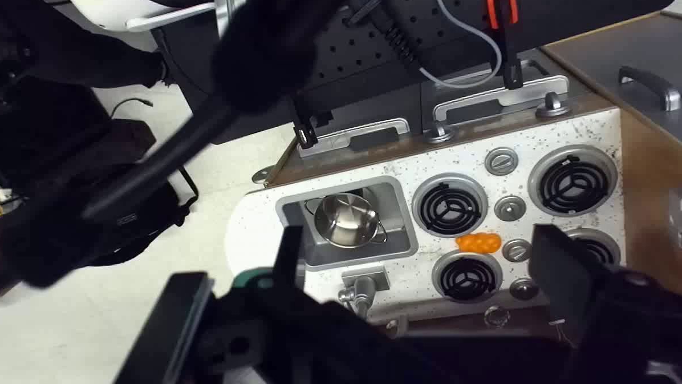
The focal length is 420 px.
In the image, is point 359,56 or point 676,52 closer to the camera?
point 359,56

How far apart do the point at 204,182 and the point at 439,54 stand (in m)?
1.264

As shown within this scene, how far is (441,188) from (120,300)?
1.853 meters

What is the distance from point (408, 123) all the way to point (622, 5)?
441 millimetres

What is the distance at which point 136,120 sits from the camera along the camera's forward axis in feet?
5.063

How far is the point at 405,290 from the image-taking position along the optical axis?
0.881 metres

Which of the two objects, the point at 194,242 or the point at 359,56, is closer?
the point at 359,56

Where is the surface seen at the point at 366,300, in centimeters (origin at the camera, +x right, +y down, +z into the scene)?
(5.3, 22.6, 86.4)

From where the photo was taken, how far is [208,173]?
156.6 centimetres

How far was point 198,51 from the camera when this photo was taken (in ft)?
1.903

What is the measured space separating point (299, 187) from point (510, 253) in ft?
1.375

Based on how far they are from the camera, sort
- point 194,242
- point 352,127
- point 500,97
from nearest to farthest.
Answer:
1. point 500,97
2. point 352,127
3. point 194,242

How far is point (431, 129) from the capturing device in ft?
2.556

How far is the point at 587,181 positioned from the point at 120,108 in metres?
1.503

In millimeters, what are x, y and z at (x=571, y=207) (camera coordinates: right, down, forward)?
(395, 27, 711)

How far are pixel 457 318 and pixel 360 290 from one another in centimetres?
21.8

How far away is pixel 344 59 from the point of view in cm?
52.6

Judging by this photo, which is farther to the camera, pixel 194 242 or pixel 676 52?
pixel 194 242

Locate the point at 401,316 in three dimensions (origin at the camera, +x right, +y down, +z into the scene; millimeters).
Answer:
(133, 274, 918)

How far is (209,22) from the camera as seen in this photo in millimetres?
561

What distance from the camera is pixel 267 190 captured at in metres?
0.820

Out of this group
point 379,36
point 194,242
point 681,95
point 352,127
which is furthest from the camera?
point 194,242

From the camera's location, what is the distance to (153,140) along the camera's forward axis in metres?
1.578
